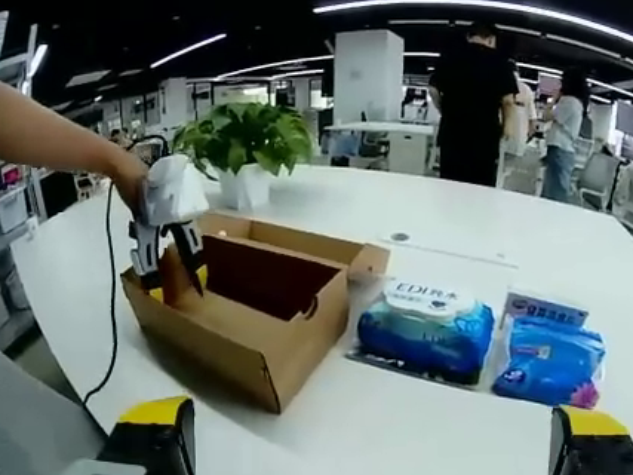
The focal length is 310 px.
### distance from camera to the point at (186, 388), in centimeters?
31.2cm

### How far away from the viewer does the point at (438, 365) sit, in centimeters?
30.2cm

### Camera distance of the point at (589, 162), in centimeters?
195.8cm

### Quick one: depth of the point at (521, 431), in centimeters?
21.4cm

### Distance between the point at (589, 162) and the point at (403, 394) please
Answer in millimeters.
2973mm

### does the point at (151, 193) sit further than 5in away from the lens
Yep

